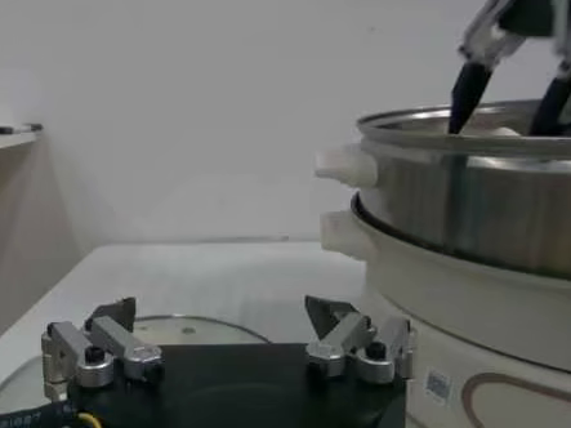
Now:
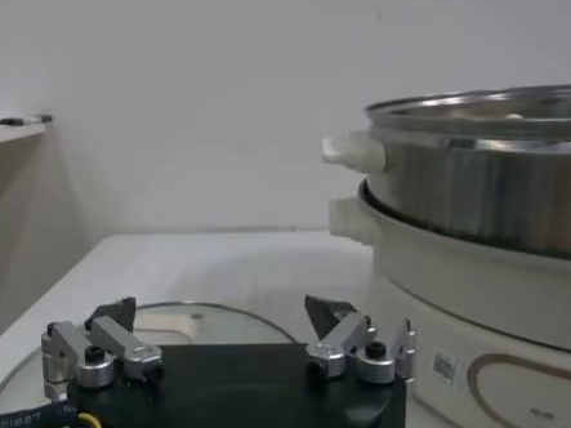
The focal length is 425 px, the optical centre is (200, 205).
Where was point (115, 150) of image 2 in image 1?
[106, 159]
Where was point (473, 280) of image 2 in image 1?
[467, 298]
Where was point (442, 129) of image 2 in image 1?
[434, 145]
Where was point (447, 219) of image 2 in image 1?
[440, 236]
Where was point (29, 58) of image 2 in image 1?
[19, 66]
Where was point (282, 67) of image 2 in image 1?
[274, 78]
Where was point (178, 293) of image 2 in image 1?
[169, 305]
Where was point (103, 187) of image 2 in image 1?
[94, 197]
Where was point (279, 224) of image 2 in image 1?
[270, 235]
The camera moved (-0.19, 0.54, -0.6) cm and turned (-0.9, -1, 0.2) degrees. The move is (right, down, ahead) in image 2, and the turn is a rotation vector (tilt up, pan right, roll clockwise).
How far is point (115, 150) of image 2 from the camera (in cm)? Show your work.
Match in image 1: (106, 159)
Lens distortion: small
Corrected for the turn = (106, 159) rotated by (0.9, 1, -0.2) degrees = (113, 153)
Shift in y = 153 - 150 = 3 px, too small to triangulate
Depth by eye ~ 73.1 cm
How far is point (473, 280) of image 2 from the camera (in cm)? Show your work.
Match in image 1: (467, 298)
Lens distortion: small
Corrected for the turn = (467, 298) rotated by (0.9, 1, -0.2) degrees = (477, 291)
Shift in y = 291 - 280 = 11 px
Pixels from centre = 291 - 205 = 86 px
Depth = (focal length * move down - pixels from centre * move ahead) / shift = (425 * 0.54 - 86 * (-0.6)) / 11 = (229.5 - (-51.6)) / 11 = 281.1 / 11 = 25.6 cm
